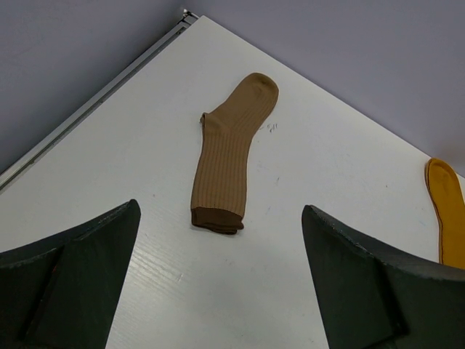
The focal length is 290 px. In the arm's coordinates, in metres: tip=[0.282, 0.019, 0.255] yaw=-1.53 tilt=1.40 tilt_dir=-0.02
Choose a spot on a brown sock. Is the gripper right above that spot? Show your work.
Brown sock: pixel (229, 127)
Spot straight below the gripper: (166, 281)
Offset right in the picture ≈ 0.072 m
Offset up in the picture ≈ 0.244 m
Picture right, in the arm's axes = (cos(yaw), sin(yaw)) = (cos(-1.53), sin(-1.53)) = (0.041, -0.999)
Picture up, in the arm's axes = (-sin(yaw), cos(yaw)) = (0.999, 0.041)
Move = offset right * picture right + offset up * picture up = 0.072 * (0.041, -0.999) + 0.244 * (0.999, 0.041) = (0.247, -0.062) m
New position = tip + move = (0.282, 0.019) + (0.247, -0.062) = (0.529, -0.043) m
Distance to move = sqrt(0.247^2 + (-0.062)^2) = 0.255 m
Lined up (within 0.02 m)? 0.255 >= 0.02, so no
